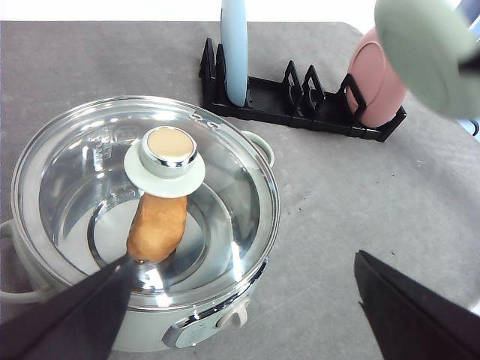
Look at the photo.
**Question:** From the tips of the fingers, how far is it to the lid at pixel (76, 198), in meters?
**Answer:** 0.314m.

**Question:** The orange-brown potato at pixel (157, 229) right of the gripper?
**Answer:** No.

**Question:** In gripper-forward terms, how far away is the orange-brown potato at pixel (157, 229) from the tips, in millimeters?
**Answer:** 197mm.

